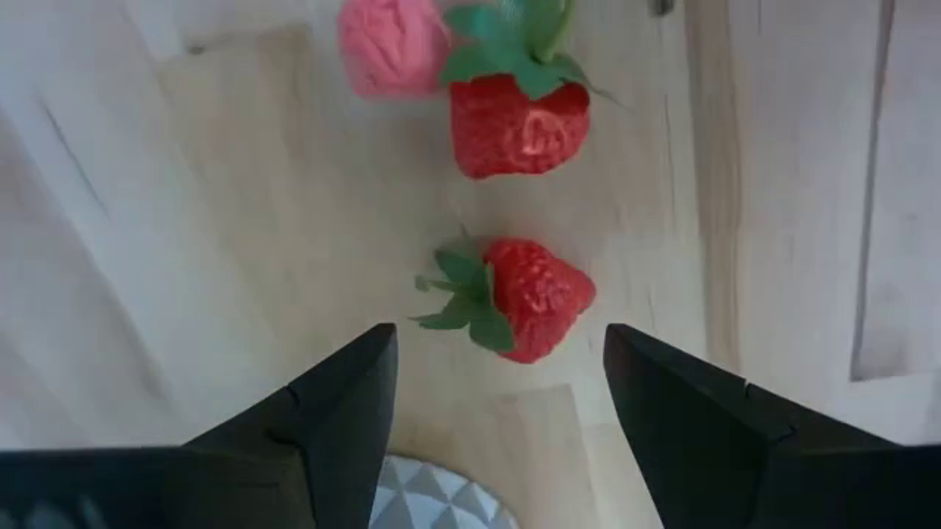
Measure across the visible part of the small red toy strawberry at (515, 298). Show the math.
True size ≈ 3.9 cm
Endpoints: (443, 271), (574, 320)
Size in the image = √((574 - 443)² + (320 - 271)²) = 140 px
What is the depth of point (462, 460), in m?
0.176
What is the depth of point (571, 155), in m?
0.104
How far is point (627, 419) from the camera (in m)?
0.096
